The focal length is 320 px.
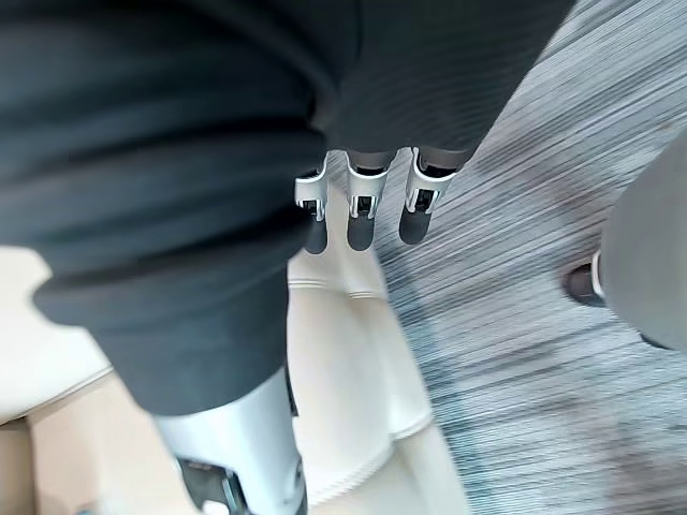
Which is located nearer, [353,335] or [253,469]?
[253,469]

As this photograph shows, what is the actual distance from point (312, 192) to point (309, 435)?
0.245 meters

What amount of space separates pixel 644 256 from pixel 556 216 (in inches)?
12.32

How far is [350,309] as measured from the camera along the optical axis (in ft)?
1.376

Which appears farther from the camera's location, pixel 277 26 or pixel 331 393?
pixel 331 393

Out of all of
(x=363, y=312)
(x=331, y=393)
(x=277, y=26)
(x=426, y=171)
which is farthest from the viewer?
(x=363, y=312)

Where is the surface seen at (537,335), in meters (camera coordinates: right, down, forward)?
(0.325, 0.104, 0.522)

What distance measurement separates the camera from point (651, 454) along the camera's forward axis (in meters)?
0.449

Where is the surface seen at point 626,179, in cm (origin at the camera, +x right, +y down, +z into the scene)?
(42.9, -13.4, 47.3)

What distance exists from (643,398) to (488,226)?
0.329m

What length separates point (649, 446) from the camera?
1.475 ft

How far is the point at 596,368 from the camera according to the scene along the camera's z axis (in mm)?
483

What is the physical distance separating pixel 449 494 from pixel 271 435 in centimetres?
45.7

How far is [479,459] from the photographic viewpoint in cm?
55.9

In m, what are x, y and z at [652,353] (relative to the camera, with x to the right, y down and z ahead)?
(0.448, 0.117, 0.452)

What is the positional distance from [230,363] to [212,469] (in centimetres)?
2.6

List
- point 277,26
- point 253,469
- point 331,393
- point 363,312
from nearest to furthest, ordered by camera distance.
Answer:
1. point 277,26
2. point 253,469
3. point 331,393
4. point 363,312

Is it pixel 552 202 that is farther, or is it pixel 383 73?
pixel 552 202

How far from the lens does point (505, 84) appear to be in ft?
0.233

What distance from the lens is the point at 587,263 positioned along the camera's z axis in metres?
0.489

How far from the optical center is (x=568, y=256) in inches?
19.85

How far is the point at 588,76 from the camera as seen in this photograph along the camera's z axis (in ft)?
1.660

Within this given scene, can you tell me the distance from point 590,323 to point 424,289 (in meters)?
0.254
